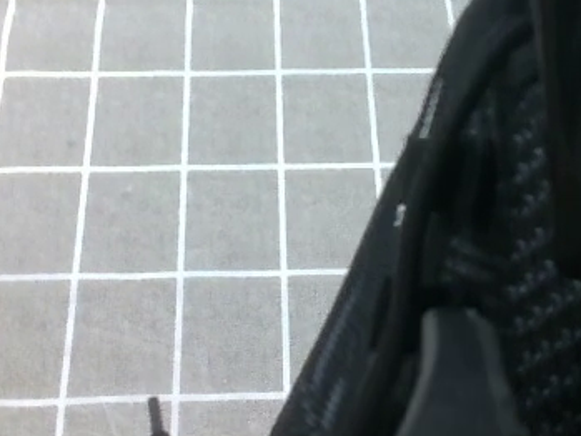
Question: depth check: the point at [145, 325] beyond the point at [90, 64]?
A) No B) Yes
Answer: A

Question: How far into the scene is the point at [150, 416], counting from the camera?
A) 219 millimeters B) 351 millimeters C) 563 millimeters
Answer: B

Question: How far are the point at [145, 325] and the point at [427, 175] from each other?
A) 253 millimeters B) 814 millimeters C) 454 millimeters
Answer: A

